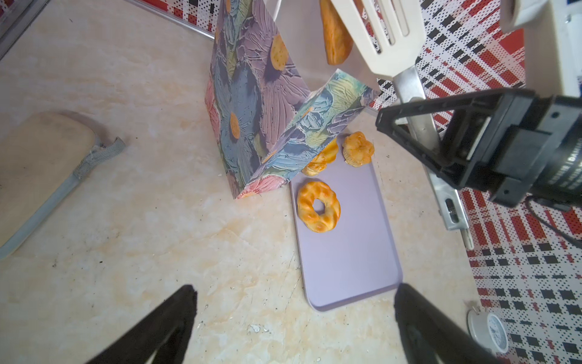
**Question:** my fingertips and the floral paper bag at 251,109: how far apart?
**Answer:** 20 cm

